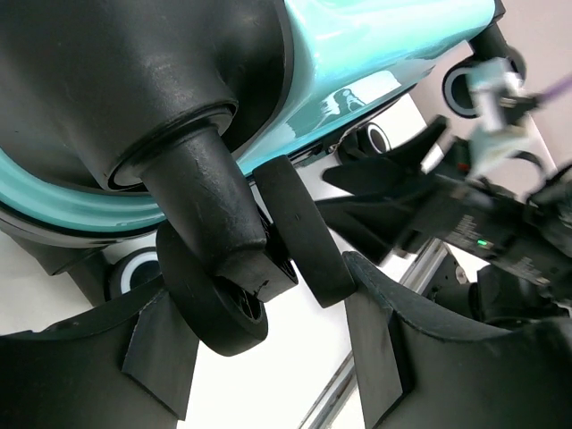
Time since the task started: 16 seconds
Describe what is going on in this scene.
A gripper with two dark fingers is at a black twin caster wheel attached to a shiny turquoise and black object. More casters are visible around that object, which is over a white surface. On the right is a blurry black mechanical device that looks like part of another robot arm.
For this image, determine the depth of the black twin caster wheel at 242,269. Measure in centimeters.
9.9
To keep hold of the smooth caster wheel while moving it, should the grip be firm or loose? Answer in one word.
Firm
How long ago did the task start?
16 seconds ago
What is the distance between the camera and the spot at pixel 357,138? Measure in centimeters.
48.4
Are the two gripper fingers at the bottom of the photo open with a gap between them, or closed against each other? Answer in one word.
Open
